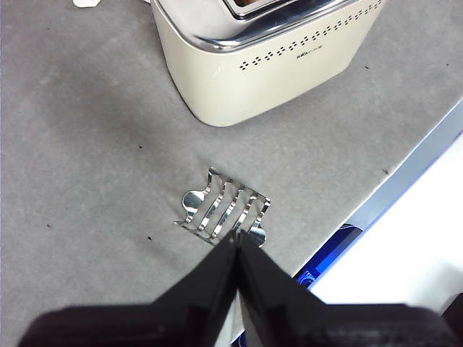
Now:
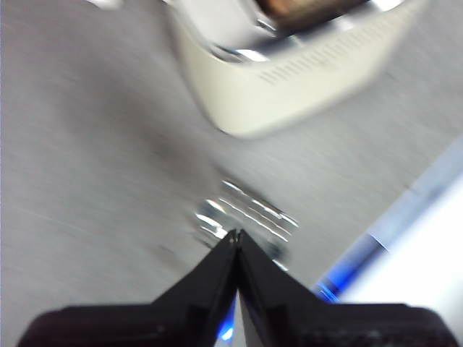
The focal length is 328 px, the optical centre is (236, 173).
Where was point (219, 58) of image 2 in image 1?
[201, 48]
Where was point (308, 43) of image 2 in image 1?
[284, 32]
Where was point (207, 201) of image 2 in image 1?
[193, 192]
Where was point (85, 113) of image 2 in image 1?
[67, 109]
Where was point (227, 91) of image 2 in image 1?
[208, 81]
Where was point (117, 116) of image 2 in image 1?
[100, 111]
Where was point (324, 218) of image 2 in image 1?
[306, 204]
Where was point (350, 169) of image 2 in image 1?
[330, 156]
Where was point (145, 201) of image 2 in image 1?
[131, 194]
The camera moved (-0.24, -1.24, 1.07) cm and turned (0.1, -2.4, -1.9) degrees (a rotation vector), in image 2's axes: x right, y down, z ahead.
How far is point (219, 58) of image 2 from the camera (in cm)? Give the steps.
In image 1: (201, 48)
Lens distortion: small
Corrected for the turn = (201, 48) rotated by (-0.1, 2.4, 1.9) degrees = (219, 48)
Shift in y = 48 - 58 = -10 px
Pixels from centre = 48 - 173 = -125 px
Depth = (focal length * move down - pixels from centre * move ahead) / shift = (328 * (-1.24) - (-125) * 1.07) / (-10) = (-406.72 - (-133.75)) / (-10) = -272.97 / (-10) = 27.3 cm
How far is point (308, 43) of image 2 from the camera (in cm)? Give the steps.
In image 1: (284, 32)
Lens distortion: small
Corrected for the turn = (284, 32) rotated by (-0.1, 2.4, 1.9) degrees = (303, 34)
Shift in y = 34 - 43 = -9 px, too small to triangulate
Estimated depth: about 27.7 cm
